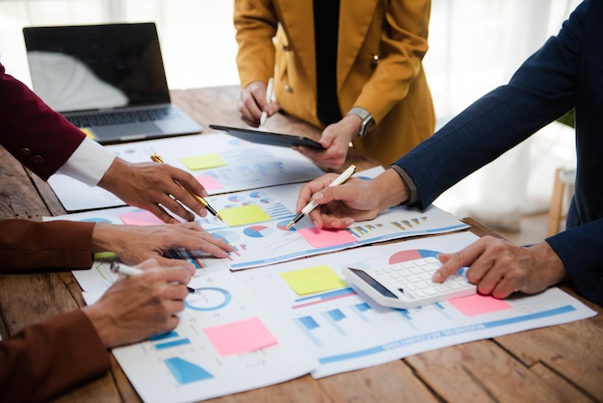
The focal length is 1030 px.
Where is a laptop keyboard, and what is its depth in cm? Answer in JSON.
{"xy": [121, 117], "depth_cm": 191.1}
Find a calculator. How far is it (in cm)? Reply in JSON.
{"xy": [408, 283], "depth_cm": 129.4}
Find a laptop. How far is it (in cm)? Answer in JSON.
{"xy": [106, 80], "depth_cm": 193.0}
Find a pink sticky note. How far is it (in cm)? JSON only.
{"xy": [240, 336], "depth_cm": 120.1}
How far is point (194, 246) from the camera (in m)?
1.36
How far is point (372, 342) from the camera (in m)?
1.20
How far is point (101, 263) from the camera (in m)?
1.36
